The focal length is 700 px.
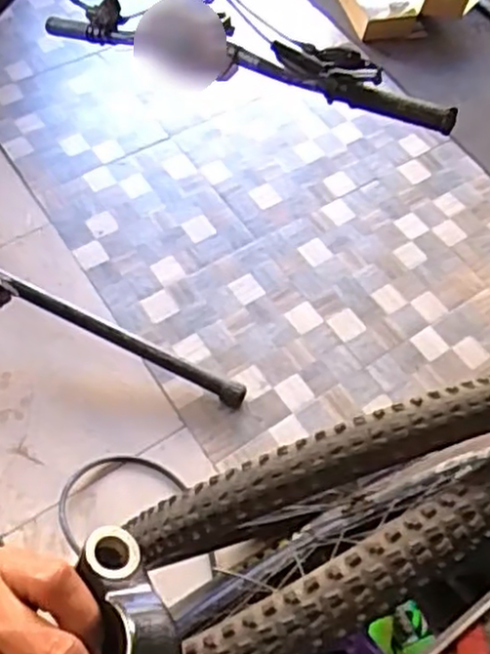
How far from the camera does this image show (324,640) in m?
0.68

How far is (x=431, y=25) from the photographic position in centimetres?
195.5

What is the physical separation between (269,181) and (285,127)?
0.18 meters

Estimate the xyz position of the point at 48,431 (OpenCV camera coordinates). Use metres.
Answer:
(-0.397, 0.209, 1.409)

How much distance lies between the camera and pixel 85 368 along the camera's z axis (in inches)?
57.10

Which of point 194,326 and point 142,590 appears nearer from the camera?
point 142,590

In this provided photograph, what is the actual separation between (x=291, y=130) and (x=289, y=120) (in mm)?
35

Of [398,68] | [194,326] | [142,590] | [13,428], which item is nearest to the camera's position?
[142,590]

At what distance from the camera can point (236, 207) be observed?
169.9 centimetres

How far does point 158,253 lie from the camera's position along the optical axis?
1.62 meters

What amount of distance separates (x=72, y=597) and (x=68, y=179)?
152.8 centimetres

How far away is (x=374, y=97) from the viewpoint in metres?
0.89

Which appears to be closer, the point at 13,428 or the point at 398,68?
the point at 13,428

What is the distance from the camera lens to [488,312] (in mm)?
1632

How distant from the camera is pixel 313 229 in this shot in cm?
170.0

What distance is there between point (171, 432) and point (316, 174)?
0.78 metres

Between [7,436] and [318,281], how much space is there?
2.489 ft

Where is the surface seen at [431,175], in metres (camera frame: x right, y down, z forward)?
(0.485, -0.396, 1.807)

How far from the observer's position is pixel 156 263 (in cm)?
160.5

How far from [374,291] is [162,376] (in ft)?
1.76

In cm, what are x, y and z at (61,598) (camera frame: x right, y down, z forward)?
(-7.0, 10.2, 27.1)

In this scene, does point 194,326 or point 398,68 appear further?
point 398,68

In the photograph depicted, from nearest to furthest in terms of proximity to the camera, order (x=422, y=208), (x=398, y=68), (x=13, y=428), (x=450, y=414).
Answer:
(x=450, y=414), (x=13, y=428), (x=422, y=208), (x=398, y=68)
